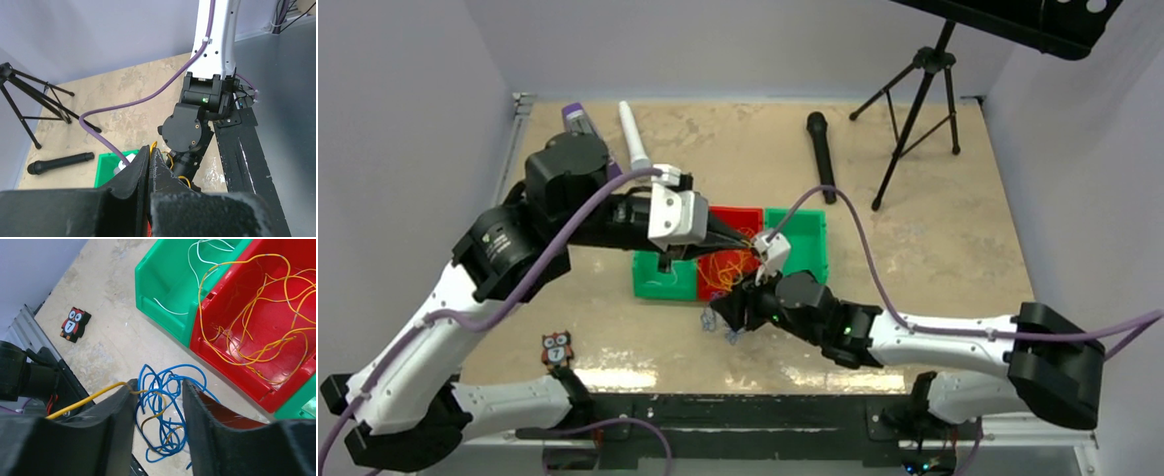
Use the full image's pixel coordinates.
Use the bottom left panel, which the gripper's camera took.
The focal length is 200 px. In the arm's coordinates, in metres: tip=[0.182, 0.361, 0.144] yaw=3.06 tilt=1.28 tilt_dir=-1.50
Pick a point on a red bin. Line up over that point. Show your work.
Red bin: at (227, 370)
Where the gripper would land: (205, 404)
Gap right in the image ~ 0.039 m
Gap up in the image ~ 0.031 m
Image right, in the arm's axes = (cos(yaw), sin(yaw)) = (cos(3.06), sin(3.06)) = (-0.997, 0.082)
Image up, in the arm's axes = (-sin(yaw), cos(yaw)) = (-0.082, -0.997)
Move = gap right * image right + gap up * image up = 0.039 * (-0.997, 0.082) + 0.031 * (-0.082, -0.997) = (-0.041, -0.028) m
Target = tip + move = (0.182, 0.361) + (-0.041, -0.028) = (0.141, 0.333) m
Length of the move = sqrt((-0.041)**2 + (-0.028)**2) = 0.050 m
Lined up before the move (within 0.02 m)? 0.050 >= 0.02, so no
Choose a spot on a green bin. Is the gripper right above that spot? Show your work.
Green bin: at (163, 284)
Where the gripper would land: (205, 404)
Gap right in the image ~ -0.042 m
Gap up in the image ~ 0.187 m
Image right, in the arm's axes = (cos(yaw), sin(yaw)) = (cos(3.06), sin(3.06)) = (-0.997, 0.082)
Image up, in the arm's axes = (-sin(yaw), cos(yaw)) = (-0.082, -0.997)
Move = gap right * image right + gap up * image up = -0.042 * (-0.997, 0.082) + 0.187 * (-0.082, -0.997) = (0.027, -0.190) m
Target = tip + move = (0.182, 0.361) + (0.027, -0.190) = (0.209, 0.171) m
Length of the move = sqrt(0.027**2 + (-0.190)**2) = 0.192 m
Lined up (within 0.02 m)? 0.192 >= 0.02, so no
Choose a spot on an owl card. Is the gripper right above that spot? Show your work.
Owl card: at (73, 324)
Where the gripper would land: (205, 404)
Gap right in the image ~ -0.253 m
Gap up in the image ~ 0.176 m
Image right, in the arm's axes = (cos(yaw), sin(yaw)) = (cos(3.06), sin(3.06)) = (-0.997, 0.082)
Image up, in the arm's axes = (-sin(yaw), cos(yaw)) = (-0.082, -0.997)
Move = gap right * image right + gap up * image up = -0.253 * (-0.997, 0.082) + 0.176 * (-0.082, -0.997) = (0.238, -0.196) m
Target = tip + move = (0.182, 0.361) + (0.238, -0.196) = (0.420, 0.165) m
Length of the move = sqrt(0.238**2 + (-0.196)**2) = 0.308 m
Lined up (within 0.02 m)? 0.308 >= 0.02, so no
